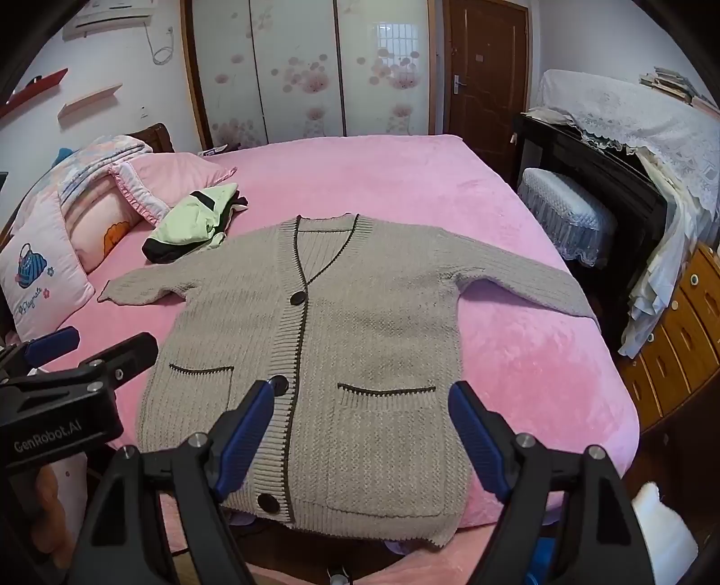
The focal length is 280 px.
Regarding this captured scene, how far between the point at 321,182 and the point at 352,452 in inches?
33.32

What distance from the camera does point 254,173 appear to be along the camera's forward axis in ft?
3.54

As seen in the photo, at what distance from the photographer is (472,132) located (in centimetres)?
228.5

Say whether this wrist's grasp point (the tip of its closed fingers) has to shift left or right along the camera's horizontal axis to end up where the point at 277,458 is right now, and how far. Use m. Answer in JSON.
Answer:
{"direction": "left", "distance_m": 0.101}

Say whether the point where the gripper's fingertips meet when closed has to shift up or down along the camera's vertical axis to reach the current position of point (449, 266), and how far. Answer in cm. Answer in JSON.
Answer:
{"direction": "up", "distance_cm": 11.3}

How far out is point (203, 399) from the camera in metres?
0.33

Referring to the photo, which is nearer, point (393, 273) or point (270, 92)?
point (393, 273)

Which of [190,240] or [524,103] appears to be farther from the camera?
[524,103]

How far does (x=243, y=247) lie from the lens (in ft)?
1.95

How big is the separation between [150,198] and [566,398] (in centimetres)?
126.9

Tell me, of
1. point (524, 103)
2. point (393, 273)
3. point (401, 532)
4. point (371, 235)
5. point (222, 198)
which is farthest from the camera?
point (524, 103)

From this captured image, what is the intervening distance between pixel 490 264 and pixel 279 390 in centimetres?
43.2

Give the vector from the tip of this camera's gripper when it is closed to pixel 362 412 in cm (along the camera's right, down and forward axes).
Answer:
(0.0, 9.0, 19.5)

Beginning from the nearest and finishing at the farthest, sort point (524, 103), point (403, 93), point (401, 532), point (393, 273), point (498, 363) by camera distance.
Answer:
point (401, 532)
point (498, 363)
point (393, 273)
point (403, 93)
point (524, 103)

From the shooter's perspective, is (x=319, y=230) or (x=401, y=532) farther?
(x=319, y=230)

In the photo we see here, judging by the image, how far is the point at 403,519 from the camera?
249 millimetres

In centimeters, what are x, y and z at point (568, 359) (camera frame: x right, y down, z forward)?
(32.7, 7.8, 34.2)

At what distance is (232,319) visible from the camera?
0.45m

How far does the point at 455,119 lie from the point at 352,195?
238.9cm

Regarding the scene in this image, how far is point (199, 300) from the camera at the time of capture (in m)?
0.47

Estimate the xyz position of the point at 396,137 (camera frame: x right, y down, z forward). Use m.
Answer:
(0.198, -0.972, 1.333)

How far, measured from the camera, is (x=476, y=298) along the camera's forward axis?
445 mm

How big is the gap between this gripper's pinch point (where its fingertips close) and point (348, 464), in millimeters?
211

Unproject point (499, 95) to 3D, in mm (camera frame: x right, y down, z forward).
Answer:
(1420, -2203, 1911)

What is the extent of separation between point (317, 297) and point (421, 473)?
1.033 ft

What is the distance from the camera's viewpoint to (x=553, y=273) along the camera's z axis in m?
0.48

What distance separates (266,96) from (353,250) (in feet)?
7.25
